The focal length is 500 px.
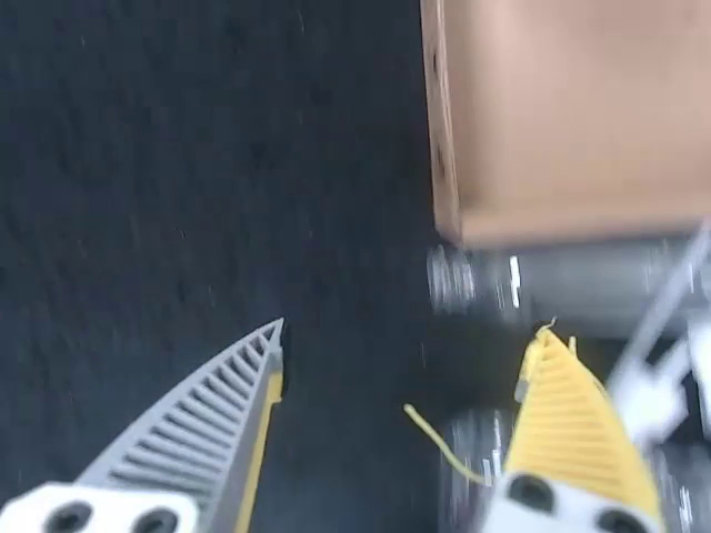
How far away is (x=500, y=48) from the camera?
200 mm

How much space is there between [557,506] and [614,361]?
6.35 inches

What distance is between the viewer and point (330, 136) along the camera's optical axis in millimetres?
207

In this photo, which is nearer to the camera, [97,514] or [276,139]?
[97,514]

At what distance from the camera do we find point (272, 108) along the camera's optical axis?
0.206 meters

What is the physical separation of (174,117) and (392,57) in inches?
3.63

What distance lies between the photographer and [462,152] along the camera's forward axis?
205 millimetres

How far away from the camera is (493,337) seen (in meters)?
0.213

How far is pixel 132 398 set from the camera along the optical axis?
0.731 ft

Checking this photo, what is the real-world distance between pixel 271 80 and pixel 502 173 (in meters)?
0.102

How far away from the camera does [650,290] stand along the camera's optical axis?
20.7 cm

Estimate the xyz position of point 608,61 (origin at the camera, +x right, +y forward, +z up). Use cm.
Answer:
(10.5, 20.0, 7.9)

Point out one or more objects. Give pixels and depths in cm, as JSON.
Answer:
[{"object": "box", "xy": [578, 111], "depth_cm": 20.3}, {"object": "bottle", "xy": [578, 283], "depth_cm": 20.8}]

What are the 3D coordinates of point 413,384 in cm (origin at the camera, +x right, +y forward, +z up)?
(3.0, 21.7, -5.3)

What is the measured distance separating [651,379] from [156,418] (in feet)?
0.667

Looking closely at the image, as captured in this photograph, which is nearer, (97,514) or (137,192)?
(97,514)

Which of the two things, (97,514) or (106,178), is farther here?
(106,178)

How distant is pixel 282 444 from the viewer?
223mm
